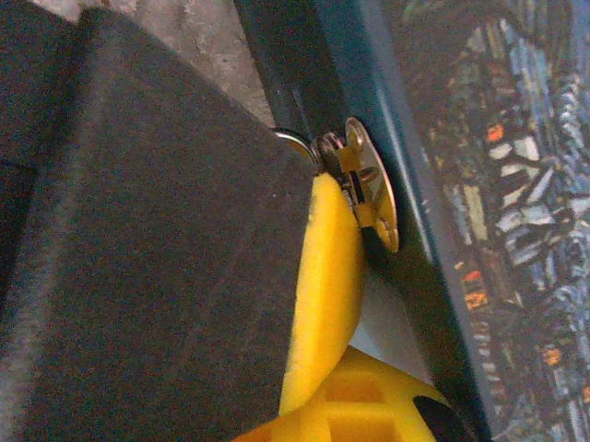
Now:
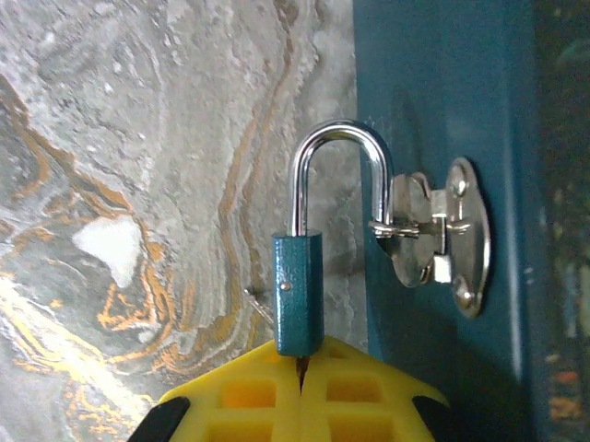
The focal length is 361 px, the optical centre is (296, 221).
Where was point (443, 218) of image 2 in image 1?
moved
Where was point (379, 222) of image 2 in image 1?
moved
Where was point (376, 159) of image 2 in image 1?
moved
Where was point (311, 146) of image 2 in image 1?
moved
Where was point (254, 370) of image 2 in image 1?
moved
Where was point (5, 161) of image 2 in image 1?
out of view
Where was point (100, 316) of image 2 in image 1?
out of view
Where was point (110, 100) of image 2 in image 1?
out of view
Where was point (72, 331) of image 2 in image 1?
out of view
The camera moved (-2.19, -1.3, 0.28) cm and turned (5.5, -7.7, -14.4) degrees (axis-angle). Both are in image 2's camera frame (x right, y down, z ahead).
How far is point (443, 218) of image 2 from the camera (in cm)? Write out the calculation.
In image 1: it moved, so can't triangulate
Depth by eye ≈ 6.2 cm
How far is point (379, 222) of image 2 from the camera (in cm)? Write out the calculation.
In image 1: it moved, so can't triangulate
Depth by eye ≈ 7.8 cm
